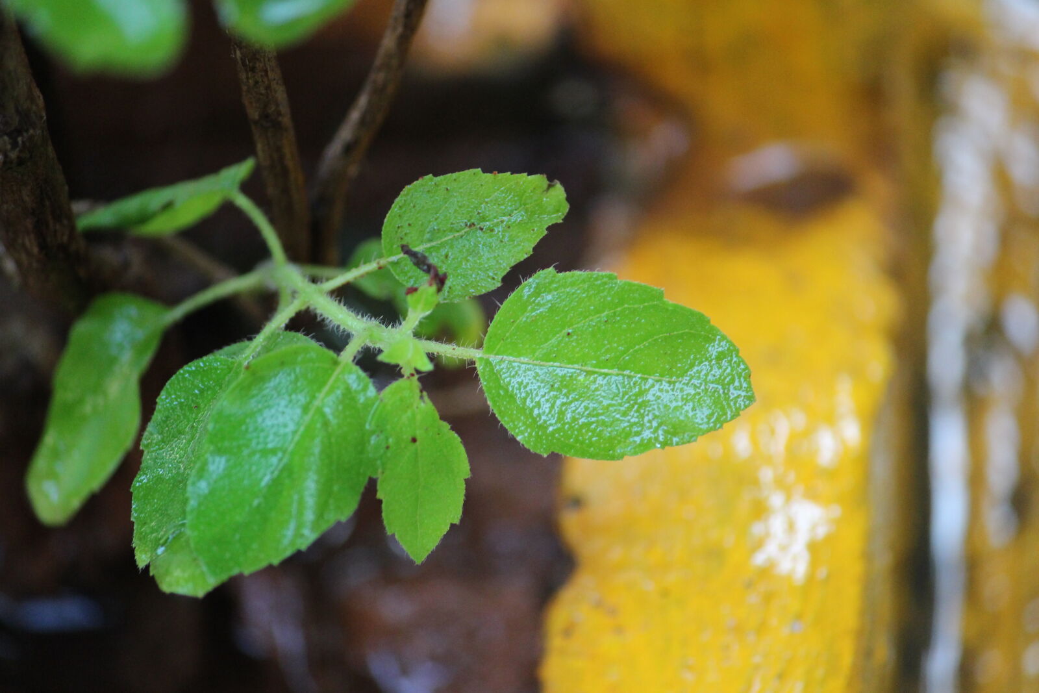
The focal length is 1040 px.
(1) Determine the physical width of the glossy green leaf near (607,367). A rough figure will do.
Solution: 2 cm
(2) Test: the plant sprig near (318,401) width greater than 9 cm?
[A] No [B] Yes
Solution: [A] No
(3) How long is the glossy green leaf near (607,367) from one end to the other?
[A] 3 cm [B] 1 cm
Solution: [A] 3 cm
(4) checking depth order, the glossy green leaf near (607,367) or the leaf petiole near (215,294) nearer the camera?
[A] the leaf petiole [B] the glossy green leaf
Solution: [B] the glossy green leaf
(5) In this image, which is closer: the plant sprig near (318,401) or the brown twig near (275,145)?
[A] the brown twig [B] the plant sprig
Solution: [B] the plant sprig
